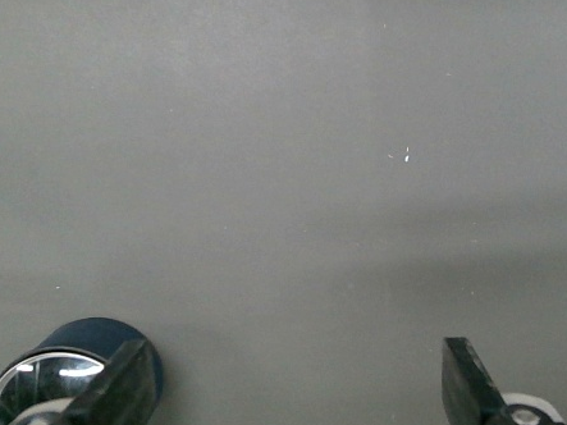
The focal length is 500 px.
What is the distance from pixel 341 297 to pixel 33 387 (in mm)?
356

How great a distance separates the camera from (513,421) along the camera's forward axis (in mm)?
102

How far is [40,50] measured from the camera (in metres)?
0.563

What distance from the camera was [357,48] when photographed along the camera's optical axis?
528mm

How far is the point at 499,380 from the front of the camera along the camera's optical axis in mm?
603

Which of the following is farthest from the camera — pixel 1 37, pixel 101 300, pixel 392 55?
pixel 101 300

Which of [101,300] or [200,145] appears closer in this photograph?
[200,145]

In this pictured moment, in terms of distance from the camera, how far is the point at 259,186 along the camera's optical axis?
0.576 m

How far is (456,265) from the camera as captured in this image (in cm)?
57.5

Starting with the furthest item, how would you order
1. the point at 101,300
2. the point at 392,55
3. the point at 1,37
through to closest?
the point at 101,300
the point at 1,37
the point at 392,55

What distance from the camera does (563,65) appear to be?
509 mm

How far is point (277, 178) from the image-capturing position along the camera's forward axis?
1.877 ft

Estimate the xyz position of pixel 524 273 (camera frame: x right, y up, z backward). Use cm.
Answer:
(28.6, -7.3, -56.9)

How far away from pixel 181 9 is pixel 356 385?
1.603ft

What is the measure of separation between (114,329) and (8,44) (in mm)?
346

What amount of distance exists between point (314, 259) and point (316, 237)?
0.027 m

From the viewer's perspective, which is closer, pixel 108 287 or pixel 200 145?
pixel 200 145

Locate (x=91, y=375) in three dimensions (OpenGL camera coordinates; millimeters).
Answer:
(-209, -178, -575)

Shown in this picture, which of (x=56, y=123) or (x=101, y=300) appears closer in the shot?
(x=56, y=123)

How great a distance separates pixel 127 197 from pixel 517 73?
18.31 inches

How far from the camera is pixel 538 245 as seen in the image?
0.559m

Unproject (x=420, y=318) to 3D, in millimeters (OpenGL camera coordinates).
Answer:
(166, -128, -595)

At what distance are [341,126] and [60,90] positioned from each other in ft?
1.040
